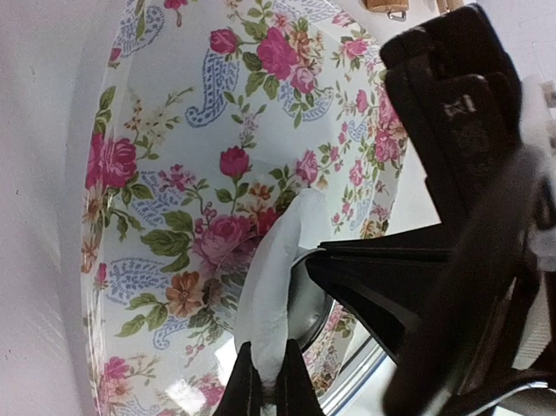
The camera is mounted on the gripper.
Prompt: How far is the spot at pixel x=364, y=229 from where the picture was taken, in millimetres? No need to be exact. Answer in a sentence.
Response: The spot at pixel x=364, y=229 appears at a camera distance of 232 millimeters.

Prompt: From this vantage point, how far off is the spot at pixel x=456, y=74, in millimetres? No need to be exact. Answer in a sentence.
Response: In this image, the depth of the spot at pixel x=456, y=74 is roughly 42 millimeters.

Prompt: Say the depth of the spot at pixel x=85, y=13. Answer in millimetres. No need to be exact. Answer in a sentence.
Response: The estimated depth of the spot at pixel x=85, y=13 from the camera is 73 millimeters.

Prompt: Could you tell me how far apart the spot at pixel x=85, y=13 and the spot at pixel x=456, y=74 really are, in millimetres? No need to be exact. Answer in a sentence.
Response: The segment joining the spot at pixel x=85, y=13 and the spot at pixel x=456, y=74 has a length of 112 millimeters.

Prompt: Distance from the spot at pixel x=116, y=280 to the spot at pixel x=268, y=392, in millimetres? No need to be exact. Answer in a sentence.
Response: A string stretched from the spot at pixel x=268, y=392 to the spot at pixel x=116, y=280 would measure 76 millimeters.

Prompt: The spot at pixel x=32, y=278 and the spot at pixel x=160, y=332: which is further from the camera? Answer in a sentence.
Response: Seen from the camera, of the spot at pixel x=32, y=278 and the spot at pixel x=160, y=332 the further one is the spot at pixel x=160, y=332.

